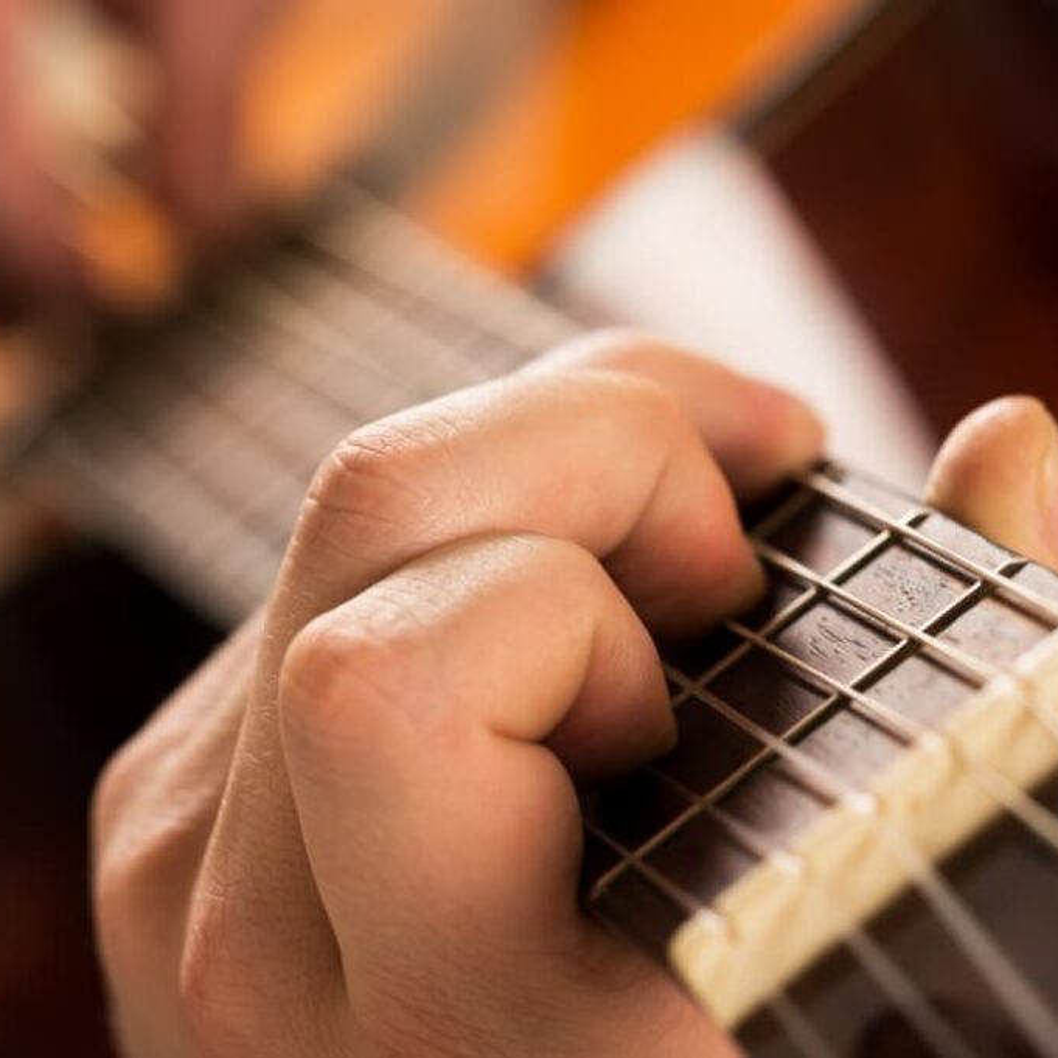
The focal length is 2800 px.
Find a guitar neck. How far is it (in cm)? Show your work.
Pixel: (274, 392)
Edges: (83, 521), (465, 263)
Size in pixels = sqrt((465 - 83)^2 + (521 - 263)^2) = 461 px
True size ≈ 5.1 cm
Depth = focal length * true size / size in pixels = 2800 * 5.1 / 461 = 31.0 cm
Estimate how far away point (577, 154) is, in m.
0.35
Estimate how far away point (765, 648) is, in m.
0.19
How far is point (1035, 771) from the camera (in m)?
0.17
